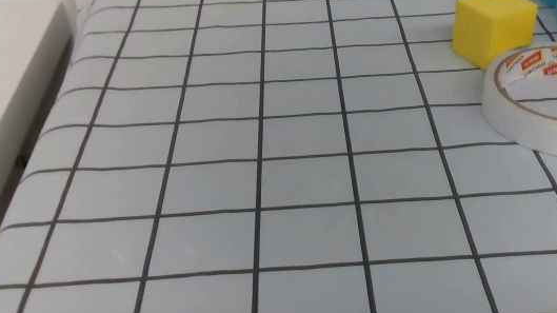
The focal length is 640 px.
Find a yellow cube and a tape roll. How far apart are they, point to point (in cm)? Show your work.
Yellow cube: pixel (495, 19), depth ≈ 39.2 cm
Tape roll: pixel (546, 133), depth ≈ 34.1 cm
Difference in the image plane ≈ 7.6 cm
Depth difference = 39.2 - 34.1 = 5.1 cm
Total distance = √(difference in the image plane² + depth difference²) = √(7.6² + 5.1²) = 9.2 cm
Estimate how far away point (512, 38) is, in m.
0.41
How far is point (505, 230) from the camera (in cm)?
30.3
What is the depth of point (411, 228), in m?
0.31
